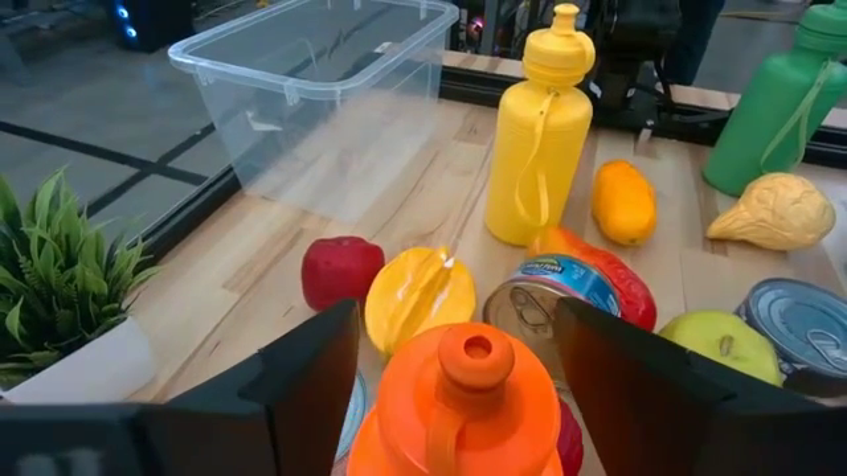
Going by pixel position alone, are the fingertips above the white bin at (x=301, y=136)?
No.
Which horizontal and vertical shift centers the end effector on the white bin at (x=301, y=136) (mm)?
left: 118 and up: 15
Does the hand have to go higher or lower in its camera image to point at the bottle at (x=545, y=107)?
up
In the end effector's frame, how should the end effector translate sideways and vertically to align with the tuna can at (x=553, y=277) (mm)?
right: 70 and down: 58
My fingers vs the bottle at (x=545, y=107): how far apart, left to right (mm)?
right: 76
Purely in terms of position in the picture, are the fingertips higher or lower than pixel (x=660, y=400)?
Higher.
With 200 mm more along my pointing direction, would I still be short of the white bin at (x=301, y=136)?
Yes.
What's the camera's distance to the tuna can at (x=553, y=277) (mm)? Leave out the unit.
270
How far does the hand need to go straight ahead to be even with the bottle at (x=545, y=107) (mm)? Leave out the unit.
231
